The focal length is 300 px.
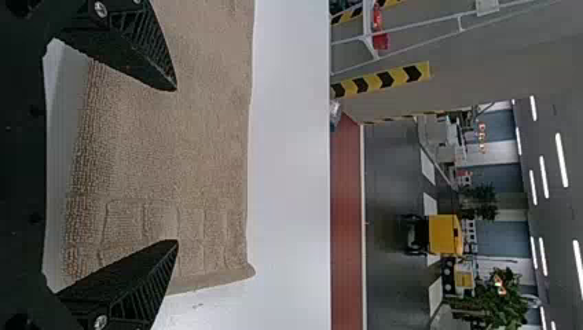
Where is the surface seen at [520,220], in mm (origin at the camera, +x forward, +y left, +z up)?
(12894, -9785, -2485)

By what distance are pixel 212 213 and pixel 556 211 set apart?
10455 millimetres

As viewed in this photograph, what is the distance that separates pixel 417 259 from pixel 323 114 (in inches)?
214.68

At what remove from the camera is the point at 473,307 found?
713.2cm

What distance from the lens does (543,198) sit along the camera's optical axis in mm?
9269

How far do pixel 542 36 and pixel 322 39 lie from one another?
6.072 feet

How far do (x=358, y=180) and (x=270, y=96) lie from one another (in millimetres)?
2718

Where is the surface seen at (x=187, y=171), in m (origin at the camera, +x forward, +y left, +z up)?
(0.255, 0.093, -0.006)

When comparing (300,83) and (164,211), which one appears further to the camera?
(300,83)

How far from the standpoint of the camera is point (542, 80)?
207.7cm

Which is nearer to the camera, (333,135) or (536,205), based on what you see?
(333,135)

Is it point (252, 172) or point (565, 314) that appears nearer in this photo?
point (252, 172)

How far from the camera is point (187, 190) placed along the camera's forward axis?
254mm

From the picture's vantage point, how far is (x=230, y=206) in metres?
0.292

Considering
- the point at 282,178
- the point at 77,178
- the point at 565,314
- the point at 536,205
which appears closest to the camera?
the point at 77,178

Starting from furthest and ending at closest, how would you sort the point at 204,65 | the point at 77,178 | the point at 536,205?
the point at 536,205 > the point at 204,65 > the point at 77,178

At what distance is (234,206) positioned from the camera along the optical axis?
0.297 m

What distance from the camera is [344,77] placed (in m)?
2.344

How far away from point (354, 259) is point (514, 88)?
1886mm

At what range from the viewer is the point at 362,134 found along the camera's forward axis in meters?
3.240

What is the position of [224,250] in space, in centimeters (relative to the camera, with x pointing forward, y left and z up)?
(28.0, 6.7, -8.2)

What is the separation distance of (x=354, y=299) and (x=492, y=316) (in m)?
6.490

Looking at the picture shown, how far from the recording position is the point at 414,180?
5.611m
